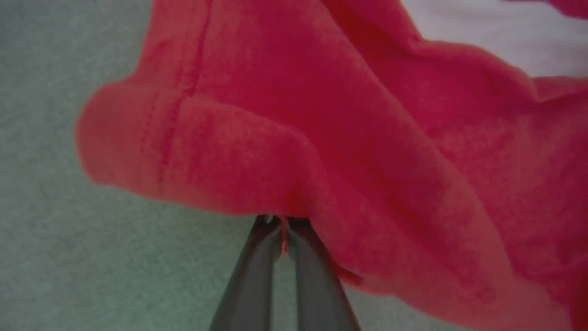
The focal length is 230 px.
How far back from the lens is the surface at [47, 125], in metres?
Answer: Maybe 0.075 metres.
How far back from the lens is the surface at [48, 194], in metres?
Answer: Maybe 0.073 metres.
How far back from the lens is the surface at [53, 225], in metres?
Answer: Maybe 0.073 metres.
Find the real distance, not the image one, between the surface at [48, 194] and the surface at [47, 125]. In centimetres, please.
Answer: About 2.4 centimetres, straight-line.
